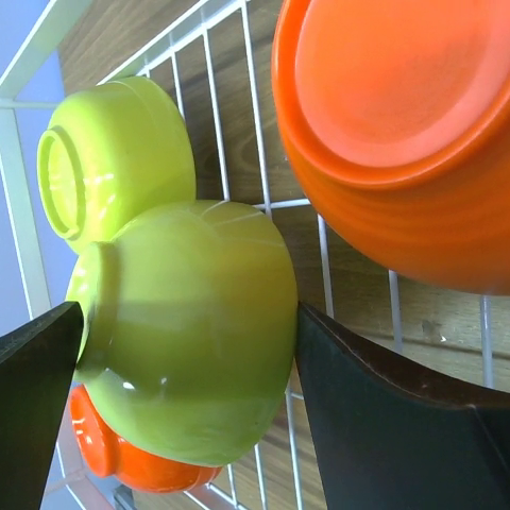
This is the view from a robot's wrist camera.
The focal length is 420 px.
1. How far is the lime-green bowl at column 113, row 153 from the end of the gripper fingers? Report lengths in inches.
3.5 inches
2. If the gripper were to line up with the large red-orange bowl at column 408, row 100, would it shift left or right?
Right
